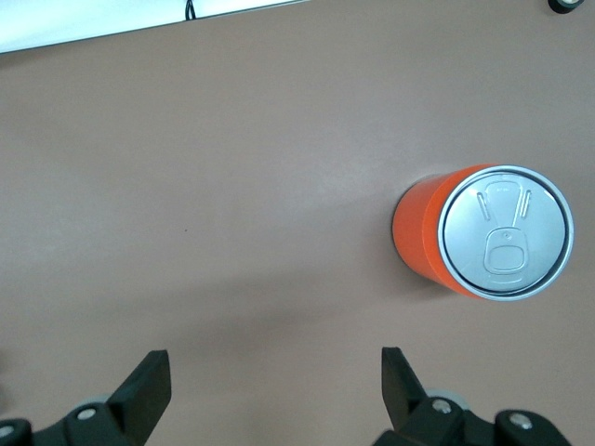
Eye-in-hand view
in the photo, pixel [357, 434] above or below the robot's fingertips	below
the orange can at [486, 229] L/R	right
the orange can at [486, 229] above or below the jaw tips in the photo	above
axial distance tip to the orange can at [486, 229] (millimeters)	272
